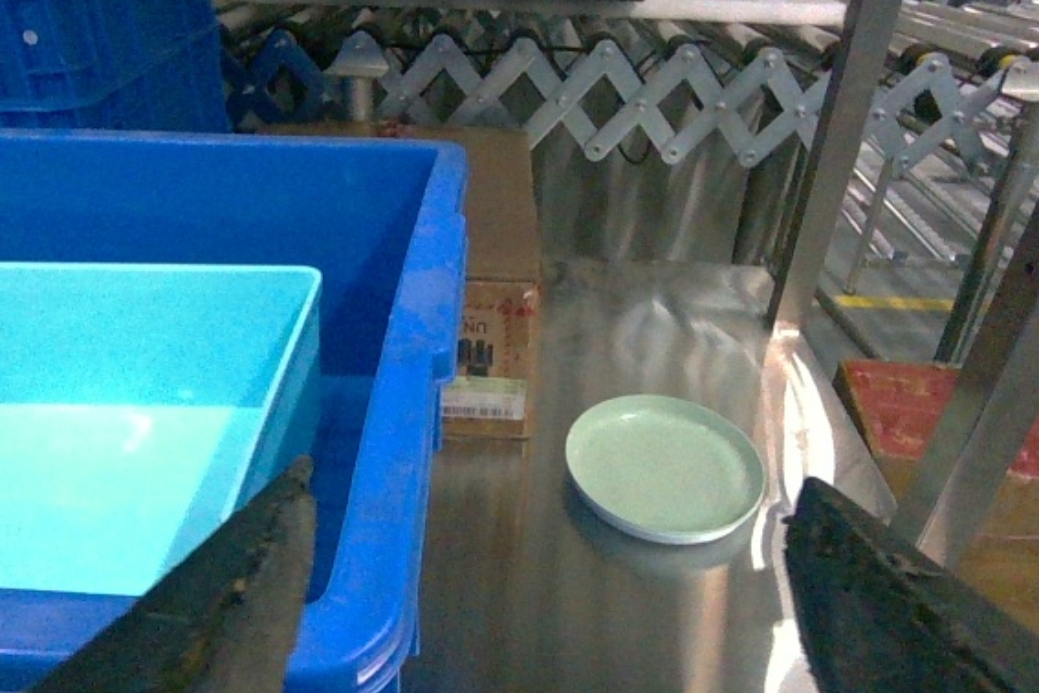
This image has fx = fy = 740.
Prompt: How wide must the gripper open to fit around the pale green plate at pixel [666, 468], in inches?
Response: 8 inches

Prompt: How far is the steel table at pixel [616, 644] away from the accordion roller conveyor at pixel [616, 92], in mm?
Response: 910 millimeters

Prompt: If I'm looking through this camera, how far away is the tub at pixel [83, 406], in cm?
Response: 50 centimeters

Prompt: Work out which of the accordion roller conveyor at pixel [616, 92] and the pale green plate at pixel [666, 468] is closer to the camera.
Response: The pale green plate

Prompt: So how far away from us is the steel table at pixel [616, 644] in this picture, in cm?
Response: 57 centimeters

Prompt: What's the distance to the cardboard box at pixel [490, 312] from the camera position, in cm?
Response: 70 centimeters

